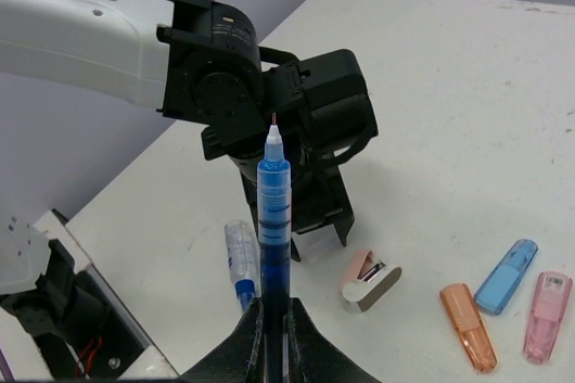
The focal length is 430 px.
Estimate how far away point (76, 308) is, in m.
0.511
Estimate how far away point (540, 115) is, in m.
0.493
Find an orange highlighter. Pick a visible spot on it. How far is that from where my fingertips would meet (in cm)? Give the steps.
Where the fingertips would meet: pixel (277, 298), depth ≈ 14.9 cm
Orange highlighter: pixel (458, 299), depth ≈ 40.2 cm
Forward = object depth − fingertip depth = 40.2 − 14.9 = 25.3 cm
Right of the fingertips ≈ 16.8 cm
Down from the fingertips ≈ 3.2 cm
Total distance = √(forward² + right² + down²) = √(25.3² + 16.8² + 3.2²) = 30.5 cm
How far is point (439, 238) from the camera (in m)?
0.457
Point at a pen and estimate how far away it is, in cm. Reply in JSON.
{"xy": [275, 194], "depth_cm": 11.8}
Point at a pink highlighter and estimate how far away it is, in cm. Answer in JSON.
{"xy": [553, 286], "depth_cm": 37.7}
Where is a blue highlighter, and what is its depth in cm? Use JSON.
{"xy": [496, 292], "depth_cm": 39.2}
